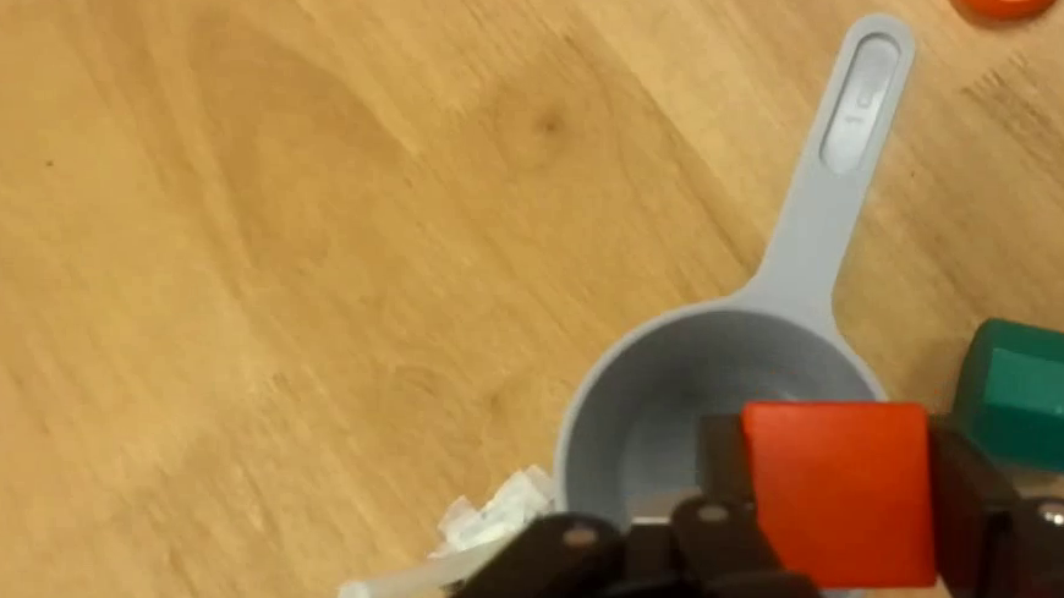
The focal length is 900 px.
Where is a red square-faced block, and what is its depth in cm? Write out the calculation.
Position in the image: (837, 454)
Endpoints: (836, 403), (841, 587)
Size in pixels = sqrt((841 - 836)^2 + (587 - 403)^2) = 184 px
Physical size ≈ 3.3 cm
Depth = focal length * physical size / size in pixels = 900 * 3.3 / 184 = 16.1 cm
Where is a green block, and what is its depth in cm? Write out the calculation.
Position in the image: (1048, 380)
Endpoints: (1031, 466), (1059, 332)
Size in pixels = sqrt((1059 - 1031)^2 + (466 - 332)^2) = 137 px
Physical size ≈ 3.7 cm
Depth = focal length * physical size / size in pixels = 900 * 3.7 / 137 = 24.3 cm
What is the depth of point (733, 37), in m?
0.299
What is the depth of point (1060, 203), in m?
0.278
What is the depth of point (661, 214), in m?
0.292
